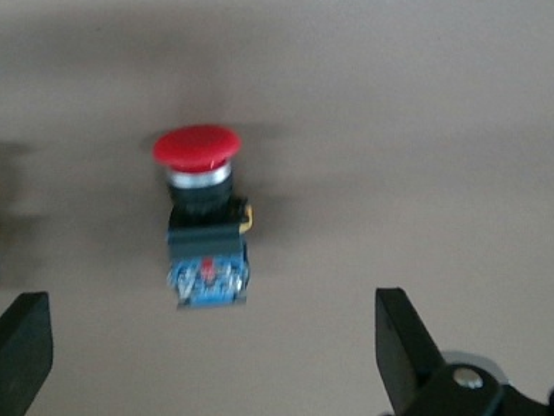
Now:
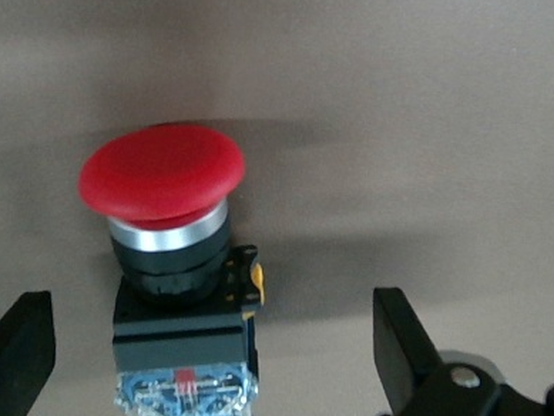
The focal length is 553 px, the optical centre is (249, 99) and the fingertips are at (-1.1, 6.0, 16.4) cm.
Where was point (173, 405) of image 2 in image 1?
[199, 285]
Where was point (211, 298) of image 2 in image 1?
[223, 217]
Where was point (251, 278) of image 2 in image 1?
[244, 212]
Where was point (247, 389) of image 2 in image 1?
[242, 274]
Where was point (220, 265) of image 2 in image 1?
[227, 200]
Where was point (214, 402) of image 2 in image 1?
[223, 283]
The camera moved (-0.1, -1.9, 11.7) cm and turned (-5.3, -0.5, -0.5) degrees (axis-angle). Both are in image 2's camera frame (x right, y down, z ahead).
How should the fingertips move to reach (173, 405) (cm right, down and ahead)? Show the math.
In image 1: (199, 285)
Lens distortion: small
Corrected for the turn = (199, 285) rotated by (5.3, 0.5, 0.5) degrees = (204, 229)
Shift in y = 229 − 405 = -176 px
Pixels from centre = 229 − 99 = 130 px
Depth = (focal length × move down − pixels from centre × move ahead) / shift = (553 × (-1.9) − 130 × 11.7) / (-176) = (-1050.7 − 1521) / (-176) = -2571.7 / (-176) = 14.6 cm
Right of the camera = (x − centre x) × depth / focal length = (173 − 249) × 14.6 / 553 = -2.0 cm
Down from the camera = (y − centre y) × depth / focal length = (405 − 99) × 14.6 / 553 = 8.1 cm
From the fingertips = (right, down, depth) − fingertips = (-2.0, 8.1, 14.6) − (-1.1, 6.0, 16.4) = (-0.9, 2.1, -1.8) cm
Between the fingers? no
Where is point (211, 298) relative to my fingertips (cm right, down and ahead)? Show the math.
In image 1: (223, 217)
Lens distortion: small
Corrected for the turn = (223, 217) rotated by (5.3, 0.5, 0.5) degrees = (227, 164)
Shift in y = 164 − 298 = -134 px
Pixels from centre = 164 − 99 = 65 px
Depth = (focal length × move down − pixels from centre × move ahead) / shift = (553 × (-1.9) − 65 × 11.7) / (-134) = (-1050.7 − 760.5) / (-134) = -1811.2 / (-134) = 13.5 cm
Right of the camera = (x − centre x) × depth / focal length = (211 − 249) × 13.5 / 553 = -0.9 cm
Down from the camera = (y − centre y) × depth / focal length = (298 − 99) × 13.5 / 553 = 4.9 cm
From the fingertips = (right, down, depth) − fingertips = (-0.9, 4.9, 13.5) − (-1.1, 6.0, 16.4) = (0.2, -1.1, -2.9) cm
Between the fingers? maybe
